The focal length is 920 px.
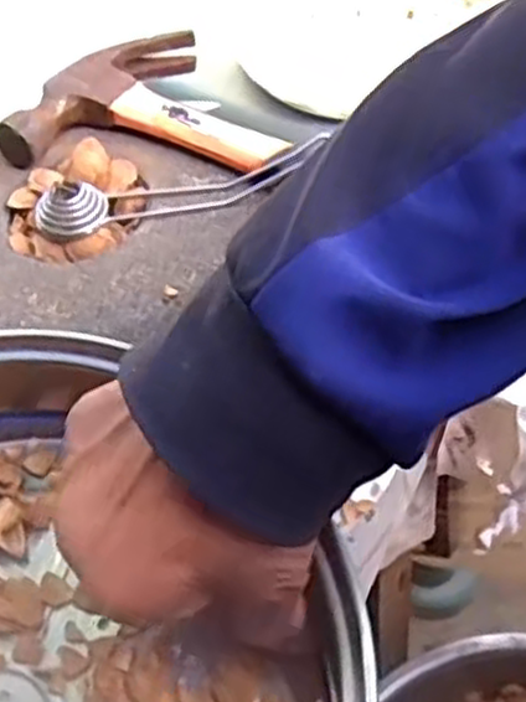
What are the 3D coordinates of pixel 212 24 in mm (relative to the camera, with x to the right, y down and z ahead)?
(-92, -595, 1619)

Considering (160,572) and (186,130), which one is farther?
(186,130)

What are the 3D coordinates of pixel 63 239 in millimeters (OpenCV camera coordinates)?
(-99, -55, 447)

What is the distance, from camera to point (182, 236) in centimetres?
44.4

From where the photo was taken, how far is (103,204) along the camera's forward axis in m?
0.45

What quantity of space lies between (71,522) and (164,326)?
12.3 cm

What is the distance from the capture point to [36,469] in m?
0.42

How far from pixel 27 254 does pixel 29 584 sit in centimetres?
15.8

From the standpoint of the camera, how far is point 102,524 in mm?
306

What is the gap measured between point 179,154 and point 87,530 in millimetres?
241

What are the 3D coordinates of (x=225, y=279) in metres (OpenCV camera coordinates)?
(-0.012, -0.023, 0.285)

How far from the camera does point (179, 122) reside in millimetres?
475

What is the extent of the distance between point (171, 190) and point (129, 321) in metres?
0.08

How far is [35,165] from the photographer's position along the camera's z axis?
48.4cm

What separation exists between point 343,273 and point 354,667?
0.457 ft

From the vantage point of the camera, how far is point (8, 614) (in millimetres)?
384

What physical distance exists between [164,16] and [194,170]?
1254mm

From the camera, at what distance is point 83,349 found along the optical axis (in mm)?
387

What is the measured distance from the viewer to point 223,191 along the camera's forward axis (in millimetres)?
458
